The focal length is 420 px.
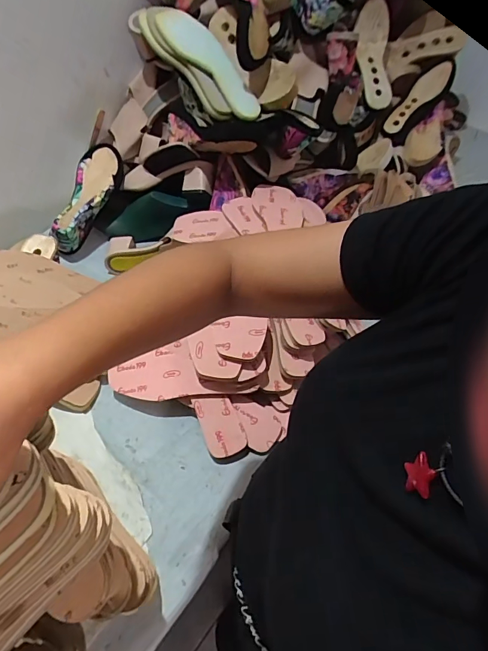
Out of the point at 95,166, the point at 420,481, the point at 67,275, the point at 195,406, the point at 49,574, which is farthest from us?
the point at 95,166

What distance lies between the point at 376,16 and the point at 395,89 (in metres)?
0.183

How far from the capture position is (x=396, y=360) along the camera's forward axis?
0.246 m

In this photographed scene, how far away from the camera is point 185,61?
2.365 feet

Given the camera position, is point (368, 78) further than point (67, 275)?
Yes

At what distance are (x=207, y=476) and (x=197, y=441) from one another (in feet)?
0.177

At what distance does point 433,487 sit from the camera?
19.1cm

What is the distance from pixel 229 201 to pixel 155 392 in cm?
36.6

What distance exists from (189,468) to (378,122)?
872mm

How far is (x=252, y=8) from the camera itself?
2.373ft

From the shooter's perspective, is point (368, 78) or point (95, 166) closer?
point (95, 166)

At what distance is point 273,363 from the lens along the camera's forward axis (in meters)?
0.636

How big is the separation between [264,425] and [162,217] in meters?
0.476

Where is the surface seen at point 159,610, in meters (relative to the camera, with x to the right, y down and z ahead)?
(-0.102, 0.344, 0.505)

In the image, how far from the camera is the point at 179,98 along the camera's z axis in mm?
853

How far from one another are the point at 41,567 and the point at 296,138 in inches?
28.84

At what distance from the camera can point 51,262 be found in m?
0.722

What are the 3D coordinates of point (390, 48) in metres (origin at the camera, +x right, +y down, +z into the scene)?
(0.372, -0.703, 1.059)

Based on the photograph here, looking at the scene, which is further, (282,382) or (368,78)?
(368,78)

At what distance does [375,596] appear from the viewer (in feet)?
0.659

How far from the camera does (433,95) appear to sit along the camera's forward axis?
993 millimetres

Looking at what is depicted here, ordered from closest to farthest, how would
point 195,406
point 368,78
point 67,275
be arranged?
point 195,406
point 67,275
point 368,78

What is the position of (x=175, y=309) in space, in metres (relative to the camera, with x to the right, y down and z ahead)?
(-0.047, -0.011, 0.289)
